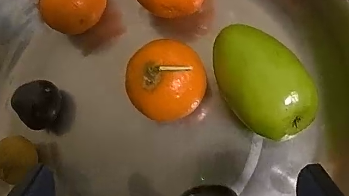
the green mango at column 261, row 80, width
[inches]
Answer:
1.4 in, roughly.
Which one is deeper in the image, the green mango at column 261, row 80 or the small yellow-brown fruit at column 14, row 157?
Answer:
I'd go with the small yellow-brown fruit.
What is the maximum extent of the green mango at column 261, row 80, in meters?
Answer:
About 0.055 m, I think.
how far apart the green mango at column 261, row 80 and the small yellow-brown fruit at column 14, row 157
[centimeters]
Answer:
Roughly 12.8 cm in a straight line.
